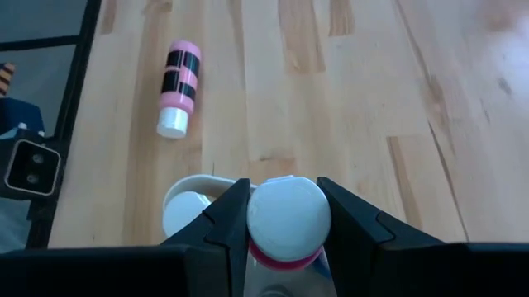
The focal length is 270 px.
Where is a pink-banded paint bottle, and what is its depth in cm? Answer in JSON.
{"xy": [180, 77], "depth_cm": 26.0}
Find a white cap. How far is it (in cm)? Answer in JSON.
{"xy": [173, 120], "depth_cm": 24.8}
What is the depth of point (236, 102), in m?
0.282
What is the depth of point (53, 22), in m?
1.550
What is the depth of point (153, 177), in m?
0.257
